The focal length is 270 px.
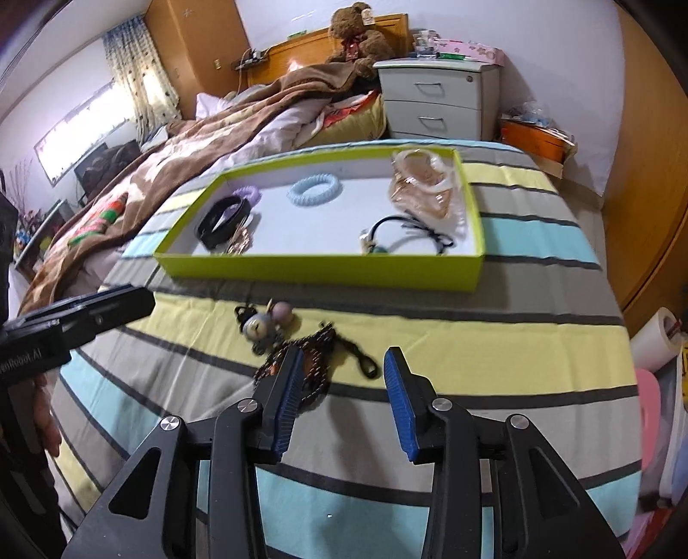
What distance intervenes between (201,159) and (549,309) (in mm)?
854

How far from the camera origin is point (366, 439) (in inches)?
4.61

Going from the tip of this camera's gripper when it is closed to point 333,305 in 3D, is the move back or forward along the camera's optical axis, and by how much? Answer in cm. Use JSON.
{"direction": "forward", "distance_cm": 4.3}

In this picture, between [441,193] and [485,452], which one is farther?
[441,193]

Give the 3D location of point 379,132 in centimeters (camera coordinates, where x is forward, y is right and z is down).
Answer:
(92.3, 15.0, -62.8)

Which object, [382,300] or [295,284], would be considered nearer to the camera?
[382,300]

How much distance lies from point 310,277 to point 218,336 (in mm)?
81

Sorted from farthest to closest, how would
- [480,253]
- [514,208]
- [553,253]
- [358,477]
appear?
[514,208]
[553,253]
[480,253]
[358,477]

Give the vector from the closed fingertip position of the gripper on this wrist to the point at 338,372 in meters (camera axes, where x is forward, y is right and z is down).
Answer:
(0.014, -0.003, 0.010)

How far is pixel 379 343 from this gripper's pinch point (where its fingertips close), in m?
0.029

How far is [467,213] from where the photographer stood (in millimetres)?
174

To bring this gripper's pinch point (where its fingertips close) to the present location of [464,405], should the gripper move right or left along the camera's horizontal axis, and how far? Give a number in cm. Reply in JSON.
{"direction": "right", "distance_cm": 6.1}

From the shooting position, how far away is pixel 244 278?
0.658ft

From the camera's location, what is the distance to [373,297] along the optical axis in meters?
0.169

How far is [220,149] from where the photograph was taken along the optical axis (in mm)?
727

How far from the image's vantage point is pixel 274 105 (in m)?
0.753

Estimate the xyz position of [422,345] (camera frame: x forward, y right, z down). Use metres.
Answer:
(0.142, 0.045, 0.032)

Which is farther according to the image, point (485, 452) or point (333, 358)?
point (333, 358)

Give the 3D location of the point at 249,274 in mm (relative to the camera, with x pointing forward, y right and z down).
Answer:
(192, -70, -11)

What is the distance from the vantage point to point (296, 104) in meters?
0.737

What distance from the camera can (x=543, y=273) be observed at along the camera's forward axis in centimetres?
15.0

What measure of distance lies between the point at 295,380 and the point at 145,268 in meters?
0.285

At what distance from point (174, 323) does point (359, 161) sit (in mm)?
237

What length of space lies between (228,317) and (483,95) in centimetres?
99.2

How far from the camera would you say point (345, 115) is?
0.828 metres

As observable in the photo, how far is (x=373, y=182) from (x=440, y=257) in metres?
0.150

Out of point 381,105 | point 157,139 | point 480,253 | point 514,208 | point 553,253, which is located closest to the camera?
point 480,253
